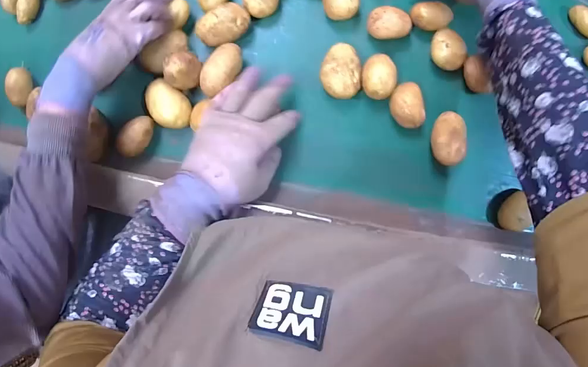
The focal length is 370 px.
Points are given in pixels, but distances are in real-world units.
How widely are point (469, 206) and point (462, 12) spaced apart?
246 millimetres

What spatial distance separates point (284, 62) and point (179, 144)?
15.5 cm

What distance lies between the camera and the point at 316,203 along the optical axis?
0.41m

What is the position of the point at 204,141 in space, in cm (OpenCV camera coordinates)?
(-8.6, -4.0, 34.2)

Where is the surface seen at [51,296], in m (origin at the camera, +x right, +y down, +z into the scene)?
(-0.217, 0.100, 0.263)

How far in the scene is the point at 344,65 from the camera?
369 millimetres

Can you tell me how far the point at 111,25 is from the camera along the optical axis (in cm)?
31.5

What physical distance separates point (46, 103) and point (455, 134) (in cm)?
41.9

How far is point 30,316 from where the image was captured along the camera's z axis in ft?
0.77

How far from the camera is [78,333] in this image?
258 millimetres

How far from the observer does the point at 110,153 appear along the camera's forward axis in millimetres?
415

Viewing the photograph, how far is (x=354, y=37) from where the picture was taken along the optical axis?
1.317 ft

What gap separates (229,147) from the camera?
32.9 centimetres

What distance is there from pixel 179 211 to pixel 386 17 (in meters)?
0.29

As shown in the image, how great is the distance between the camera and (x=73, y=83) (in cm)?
29.4

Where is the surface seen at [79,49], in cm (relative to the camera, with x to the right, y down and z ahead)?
(-21.6, -13.5, 30.4)
